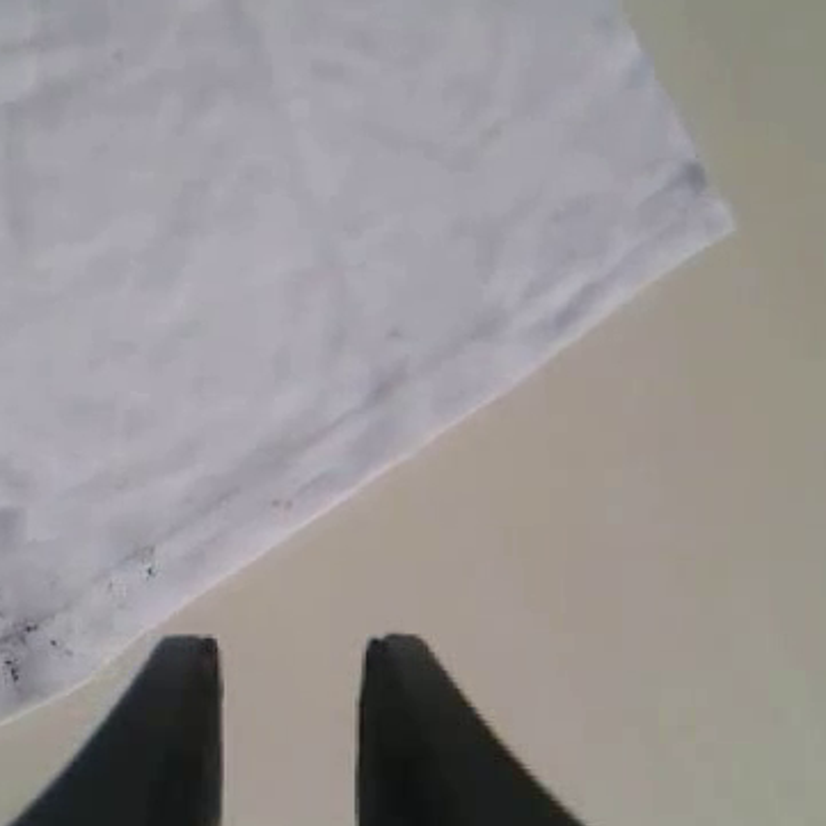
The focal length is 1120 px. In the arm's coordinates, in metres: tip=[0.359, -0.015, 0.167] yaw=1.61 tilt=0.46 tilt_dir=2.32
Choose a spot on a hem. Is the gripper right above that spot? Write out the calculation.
Hem: at (316, 477)
Spot straight below the gripper: (24, 483)
Gap right in the picture ≈ 0.082 m
Gap up in the picture ≈ 0.000 m
Picture right, in the arm's axes = (cos(yaw), sin(yaw)) = (cos(1.61), sin(1.61)) = (-0.039, 0.999)
Picture up, in the arm's axes = (-sin(yaw), cos(yaw)) = (-0.999, -0.039)
Move = gap right × picture right + gap up × picture up = 0.082 × (-0.039, 0.999) + 0.000 × (-0.999, -0.039) = (-0.003, 0.082) m
Goal = tip + move = (0.359, -0.015) + (-0.003, 0.082) = (0.356, 0.067) m
Length of the move = √((-0.003)² + 0.082²) = 0.082 m
Lined up (within 0.02 m)? 0.082 ≥ 0.02, so no
